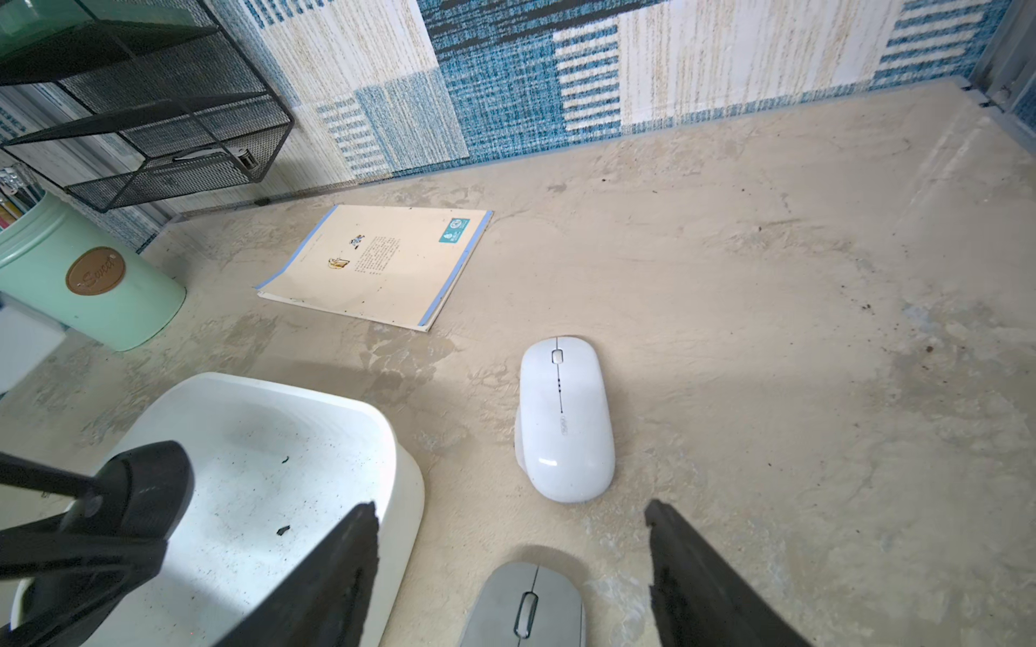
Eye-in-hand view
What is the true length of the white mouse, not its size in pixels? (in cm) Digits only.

10.9

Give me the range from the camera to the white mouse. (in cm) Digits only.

23.3

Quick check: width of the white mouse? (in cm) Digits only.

6.1

